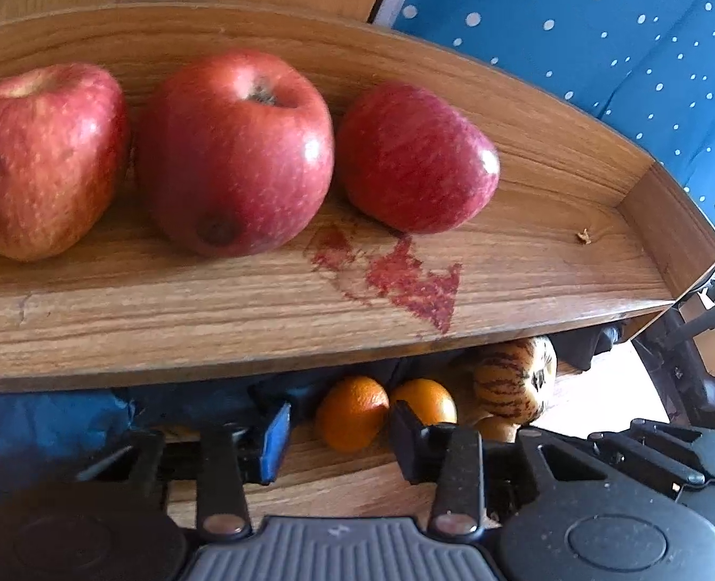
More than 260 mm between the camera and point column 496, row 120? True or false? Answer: false
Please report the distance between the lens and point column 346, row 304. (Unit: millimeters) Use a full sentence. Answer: Point column 346, row 304 is at a depth of 137 mm.
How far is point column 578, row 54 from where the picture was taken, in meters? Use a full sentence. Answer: In camera coordinates, point column 578, row 54 has a depth of 0.175 m.
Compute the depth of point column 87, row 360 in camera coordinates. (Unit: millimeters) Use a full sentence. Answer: The z-distance from the camera to point column 87, row 360 is 92 mm.
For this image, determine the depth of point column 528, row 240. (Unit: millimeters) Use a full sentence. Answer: The estimated depth of point column 528, row 240 from the camera is 208 mm.
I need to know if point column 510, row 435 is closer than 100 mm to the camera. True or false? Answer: false
